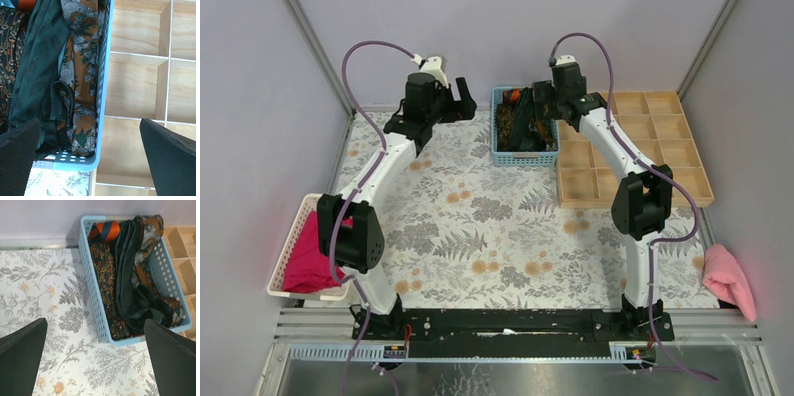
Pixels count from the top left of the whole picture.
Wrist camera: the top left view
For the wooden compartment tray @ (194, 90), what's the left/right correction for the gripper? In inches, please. 8.1in to the right
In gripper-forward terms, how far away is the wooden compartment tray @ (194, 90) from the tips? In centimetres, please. 15.6cm
